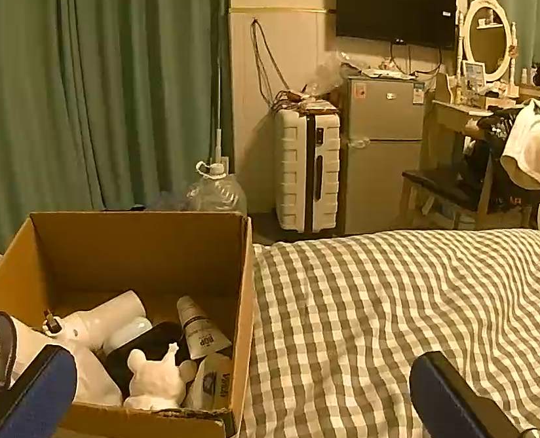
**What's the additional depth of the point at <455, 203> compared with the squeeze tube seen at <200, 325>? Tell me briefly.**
Just about 3.5 feet.

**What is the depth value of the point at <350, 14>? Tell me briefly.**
Estimated at 6.3 feet.

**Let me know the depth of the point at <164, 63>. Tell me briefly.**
About 6.5 feet from the camera.

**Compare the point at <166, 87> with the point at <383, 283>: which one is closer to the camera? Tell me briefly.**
Looks like the point at <383, 283>.

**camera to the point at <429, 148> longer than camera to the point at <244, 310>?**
yep

